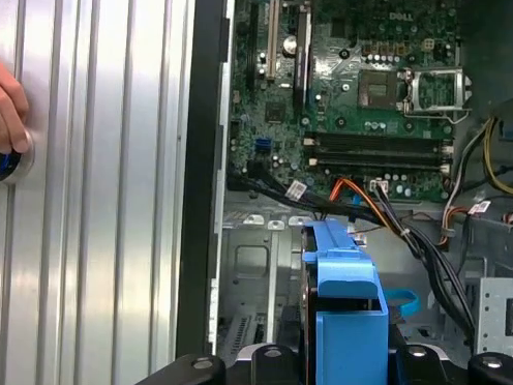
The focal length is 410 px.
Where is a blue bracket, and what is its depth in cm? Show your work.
Pixel: (351, 337)
Edges: (316, 315), (387, 309)
Size in pixels = √((387 − 316)² + (315 − 309)²) = 71 px
Real size ≈ 2.1 cm
Distance = focal length × real size ÷ size in pixels = 410 × 2.1 ÷ 71 = 12.1 cm
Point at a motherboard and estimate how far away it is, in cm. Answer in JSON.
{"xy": [349, 89], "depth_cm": 44.7}
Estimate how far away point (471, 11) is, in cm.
44.0
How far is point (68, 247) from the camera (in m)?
0.446
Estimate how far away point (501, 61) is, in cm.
36.9
